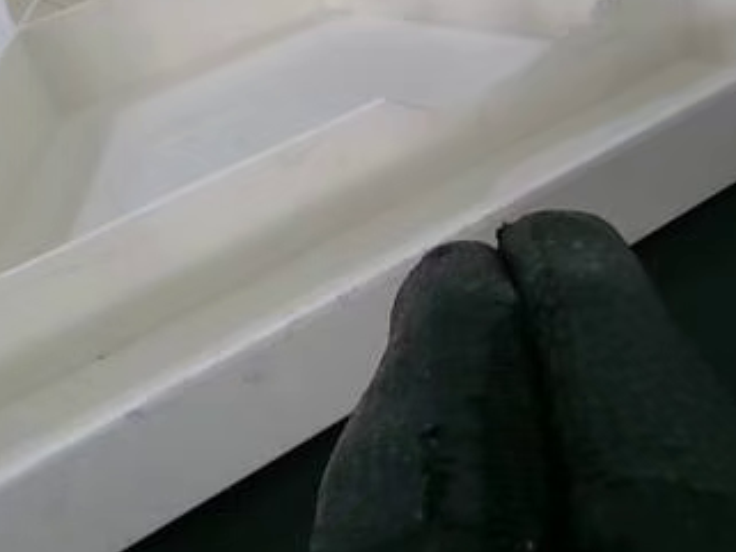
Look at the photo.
Tell me which of the point at (150, 415) and the point at (588, 296) sits nearer to the lens. Answer: The point at (588, 296).
From this vantage point, how far off is the point at (711, 33)? Answer: 24.9 cm.
Taking the point at (654, 392) as the closer one, how much farther is the point at (370, 8)? Answer: 24.4 cm.
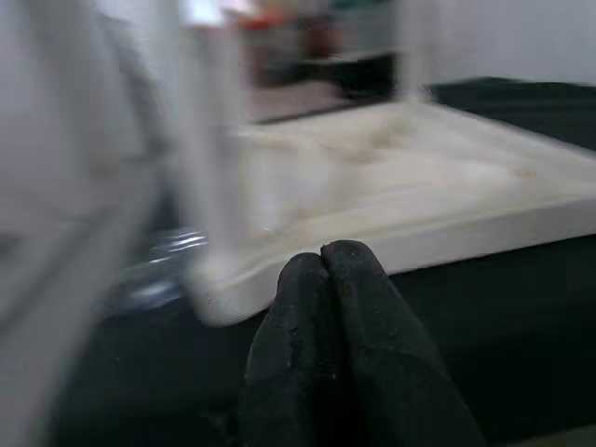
Tell me which of the point at (337, 267) and the point at (194, 381) sits nearer to the lens. Answer: The point at (337, 267).
From this vantage point, how far off is the point at (318, 339)? Answer: 6.3 cm.
Taking the point at (370, 304) as the closer one, how much farther is the point at (212, 325)? Answer: 15.9 cm.
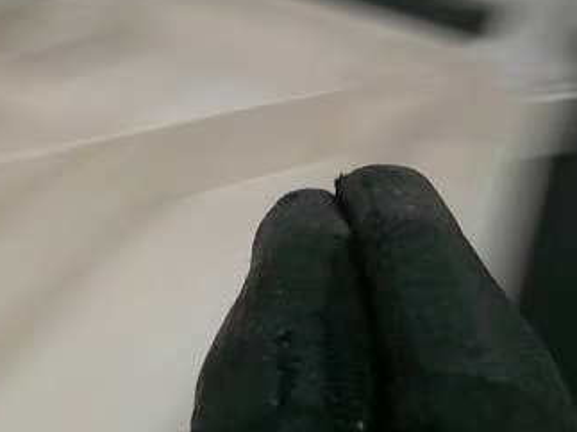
Tell me which of the point at (345, 218) and the point at (358, 379) sits nearer to the lens. Answer: The point at (358, 379).
From this vantage point, how far off is the point at (392, 284)? Answer: 6.9 cm.
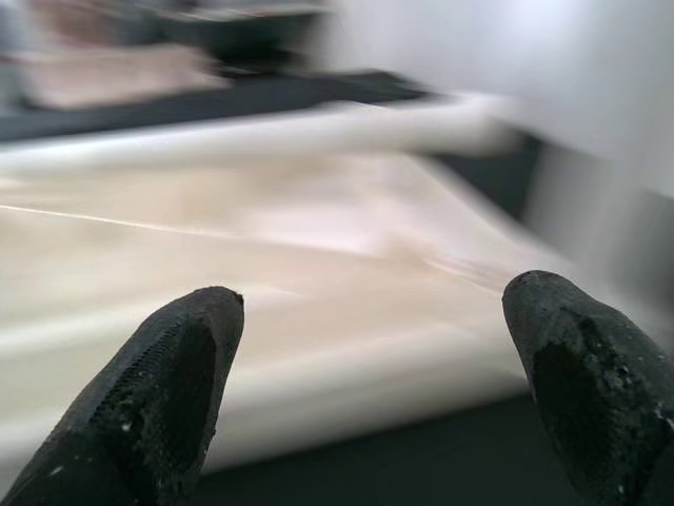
From this vantage point, how far off is the point at (73, 412)? Answer: 6.0 cm.
